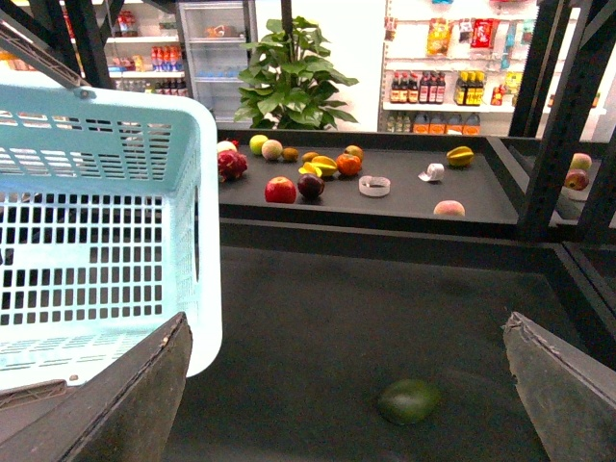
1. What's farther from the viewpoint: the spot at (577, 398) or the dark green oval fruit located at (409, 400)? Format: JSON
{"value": "dark green oval fruit located at (409, 400)"}
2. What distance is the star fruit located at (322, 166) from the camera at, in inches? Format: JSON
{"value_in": 51.6}
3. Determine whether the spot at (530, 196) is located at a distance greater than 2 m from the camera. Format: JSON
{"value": false}
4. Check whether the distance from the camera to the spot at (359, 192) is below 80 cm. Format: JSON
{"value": false}
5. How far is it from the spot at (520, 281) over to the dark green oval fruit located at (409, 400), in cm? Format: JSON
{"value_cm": 44.7}
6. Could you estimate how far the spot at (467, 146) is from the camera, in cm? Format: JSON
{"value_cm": 149.8}
